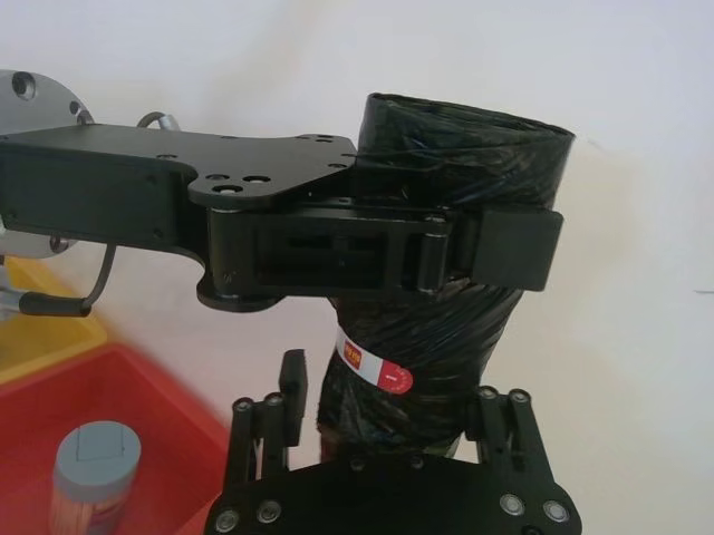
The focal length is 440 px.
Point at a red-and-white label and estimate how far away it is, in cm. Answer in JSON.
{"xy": [374, 363], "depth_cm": 13.6}
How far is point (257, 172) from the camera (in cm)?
10.1
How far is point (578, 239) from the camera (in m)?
0.23
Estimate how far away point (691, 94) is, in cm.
20.1
